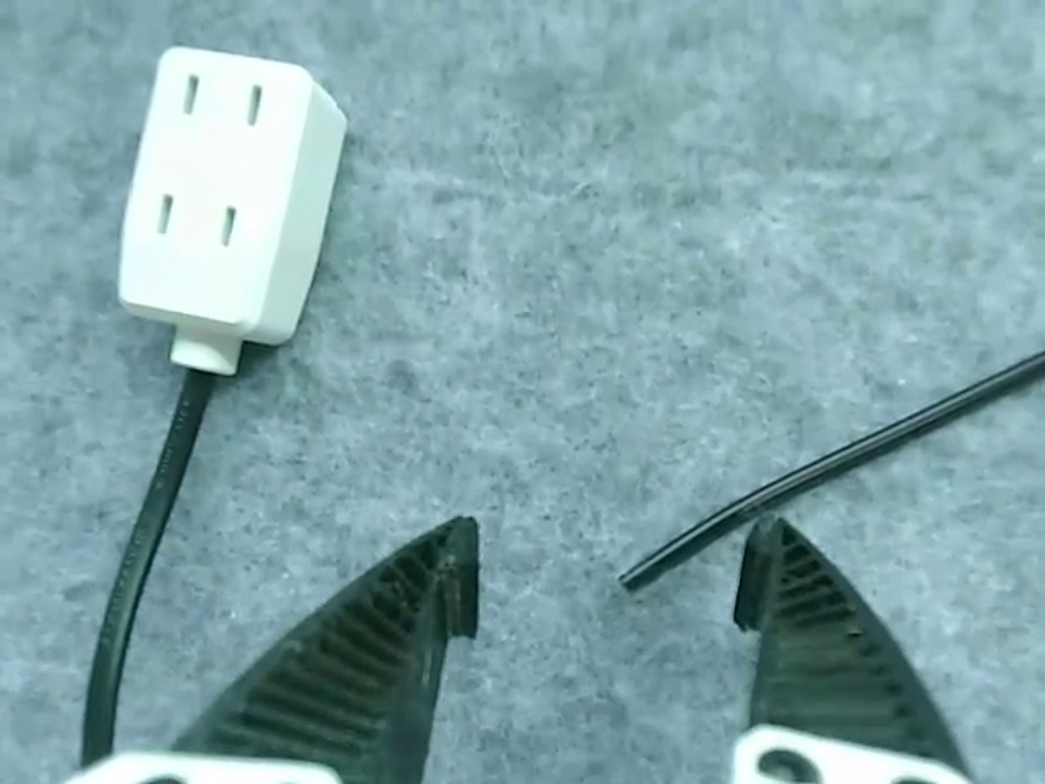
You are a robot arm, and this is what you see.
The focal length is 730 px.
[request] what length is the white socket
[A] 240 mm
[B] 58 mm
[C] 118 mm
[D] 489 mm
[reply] B
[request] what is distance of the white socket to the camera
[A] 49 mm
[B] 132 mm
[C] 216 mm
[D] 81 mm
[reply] B
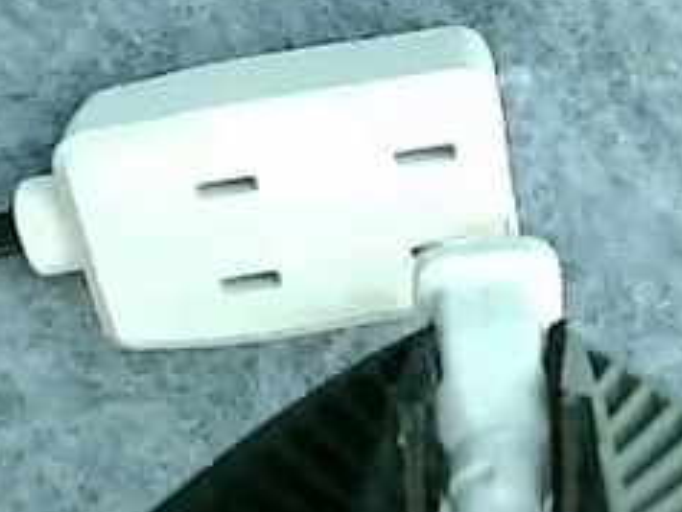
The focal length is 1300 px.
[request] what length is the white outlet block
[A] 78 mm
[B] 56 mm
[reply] B
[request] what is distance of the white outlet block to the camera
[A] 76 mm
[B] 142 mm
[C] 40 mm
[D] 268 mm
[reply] B
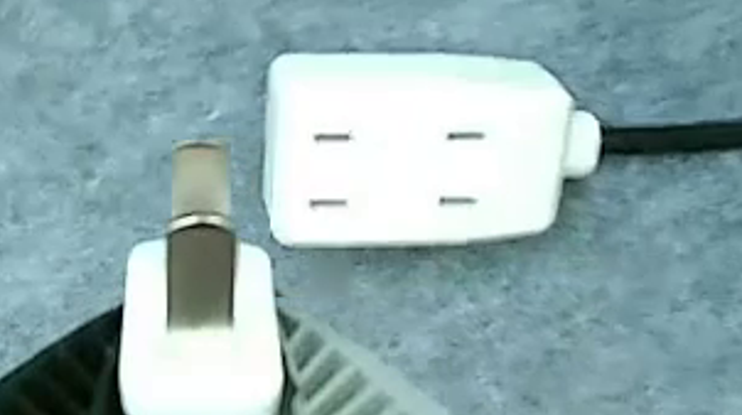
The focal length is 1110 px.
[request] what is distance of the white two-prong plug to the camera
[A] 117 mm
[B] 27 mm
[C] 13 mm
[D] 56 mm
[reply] A
